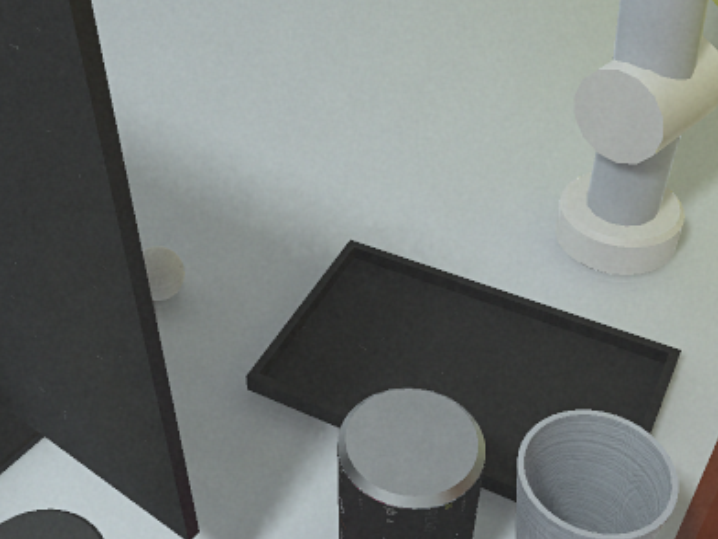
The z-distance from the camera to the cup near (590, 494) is 533 mm.
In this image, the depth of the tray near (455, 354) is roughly 672 mm.
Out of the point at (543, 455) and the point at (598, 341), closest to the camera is the point at (543, 455).
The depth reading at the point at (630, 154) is 664 mm.
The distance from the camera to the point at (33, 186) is 360 mm.
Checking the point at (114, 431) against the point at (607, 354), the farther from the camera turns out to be the point at (607, 354).
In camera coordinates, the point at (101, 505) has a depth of 585 mm.
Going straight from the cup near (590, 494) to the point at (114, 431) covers 257 mm.
